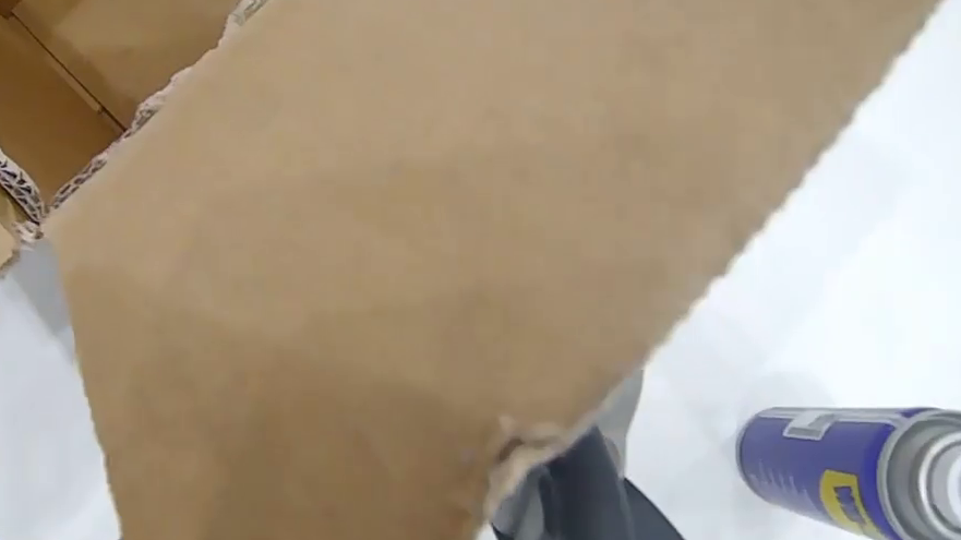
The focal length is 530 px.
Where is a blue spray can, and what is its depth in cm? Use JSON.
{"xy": [878, 481], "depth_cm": 14.8}
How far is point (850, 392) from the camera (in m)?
0.232
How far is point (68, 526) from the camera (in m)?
0.268
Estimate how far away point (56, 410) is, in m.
0.283
